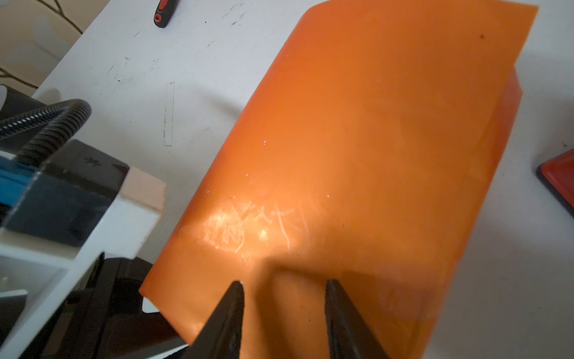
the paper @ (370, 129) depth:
105 mm
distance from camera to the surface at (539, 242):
143 mm
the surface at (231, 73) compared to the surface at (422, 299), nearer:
the surface at (422, 299)
